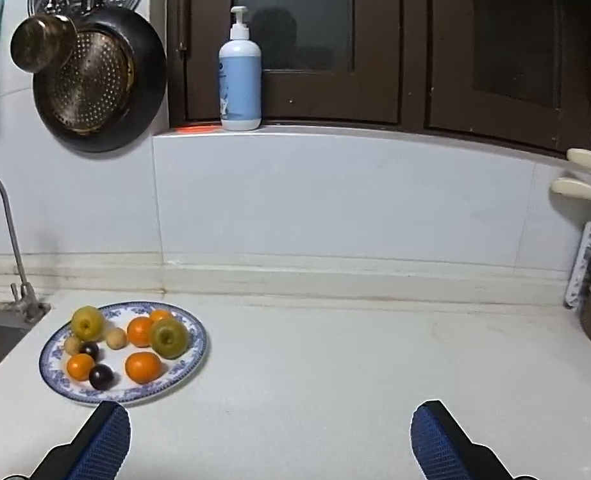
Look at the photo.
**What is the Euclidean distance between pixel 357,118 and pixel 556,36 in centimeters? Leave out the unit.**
42.4

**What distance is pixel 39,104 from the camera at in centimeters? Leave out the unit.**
48.5

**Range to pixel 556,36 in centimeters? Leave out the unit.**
52.9

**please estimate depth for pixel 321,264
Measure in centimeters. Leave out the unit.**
60.9

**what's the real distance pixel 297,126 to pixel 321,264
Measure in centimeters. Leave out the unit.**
21.6

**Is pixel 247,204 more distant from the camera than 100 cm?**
no

